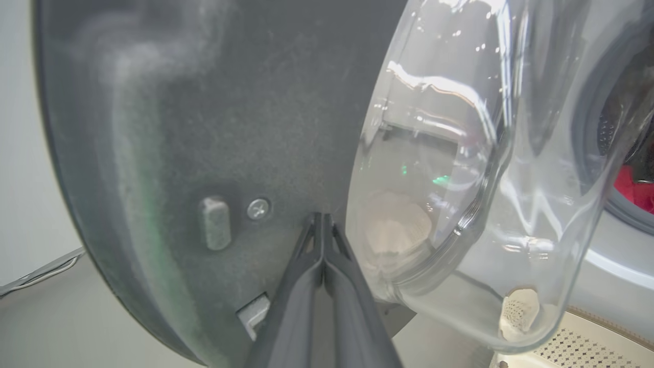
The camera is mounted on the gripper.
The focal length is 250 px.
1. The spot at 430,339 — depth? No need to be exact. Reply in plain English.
49cm or so.
